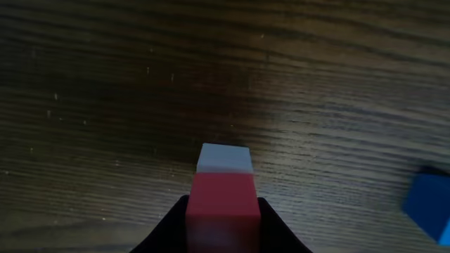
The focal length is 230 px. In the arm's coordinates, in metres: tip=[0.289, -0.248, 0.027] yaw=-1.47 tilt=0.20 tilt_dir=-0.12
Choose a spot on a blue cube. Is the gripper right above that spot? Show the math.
Blue cube: at (427, 203)
Spot straight below the gripper: (220, 211)
Gap right in the image ≈ 0.109 m
Gap up in the image ≈ -0.011 m (measured in the arm's xy plane; from this camera angle, the point appears above the landing spot)
Image right, in the arm's axes = (cos(yaw), sin(yaw)) = (cos(-1.47), sin(-1.47)) = (0.101, -0.995)
Image up, in the arm's axes = (-sin(yaw), cos(yaw)) = (0.995, 0.101)
Move = gap right × image right + gap up × image up = 0.109 × (0.101, -0.995) + (-0.011) × (0.995, 0.101) = (0.000, -0.110) m
Goal = tip + move = (0.289, -0.248) + (0.000, -0.110) = (0.289, -0.358) m
Length of the move = √(0.000² + (-0.110)²) = 0.110 m
Lined up (within 0.02 m)? 0.110 ≥ 0.02, so no
